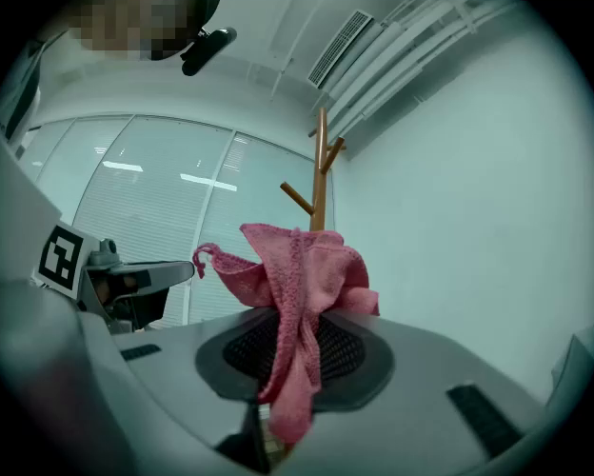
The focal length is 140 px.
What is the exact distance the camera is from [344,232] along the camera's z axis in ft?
3.930

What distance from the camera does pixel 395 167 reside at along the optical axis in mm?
898

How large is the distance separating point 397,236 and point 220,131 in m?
1.516

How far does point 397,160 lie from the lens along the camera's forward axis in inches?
34.69

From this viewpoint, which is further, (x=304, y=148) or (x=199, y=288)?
(x=304, y=148)

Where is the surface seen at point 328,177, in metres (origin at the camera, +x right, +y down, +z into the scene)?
(0.300, -0.570, 1.274)

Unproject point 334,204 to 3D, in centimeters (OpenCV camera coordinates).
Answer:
(33.2, -29.8, 122.6)

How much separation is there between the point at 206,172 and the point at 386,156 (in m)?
1.360

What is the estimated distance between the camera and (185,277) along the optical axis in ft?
0.521

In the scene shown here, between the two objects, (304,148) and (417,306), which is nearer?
(417,306)

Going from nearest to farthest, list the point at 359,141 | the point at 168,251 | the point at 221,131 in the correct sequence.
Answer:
the point at 168,251, the point at 221,131, the point at 359,141

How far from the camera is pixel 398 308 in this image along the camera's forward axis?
2.494 feet

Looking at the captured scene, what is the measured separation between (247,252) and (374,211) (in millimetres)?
992

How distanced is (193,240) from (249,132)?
3.057ft

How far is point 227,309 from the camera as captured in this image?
0.695 meters

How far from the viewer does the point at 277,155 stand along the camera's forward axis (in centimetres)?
107.0

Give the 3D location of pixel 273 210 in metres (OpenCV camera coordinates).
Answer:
(-0.161, -0.187, 0.969)

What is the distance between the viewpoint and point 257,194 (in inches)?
36.78

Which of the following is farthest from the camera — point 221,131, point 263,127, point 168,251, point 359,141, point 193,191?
point 359,141

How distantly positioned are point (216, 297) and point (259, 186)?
0.755m

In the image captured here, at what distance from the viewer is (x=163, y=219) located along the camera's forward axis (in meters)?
0.629

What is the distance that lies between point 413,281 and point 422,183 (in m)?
0.621
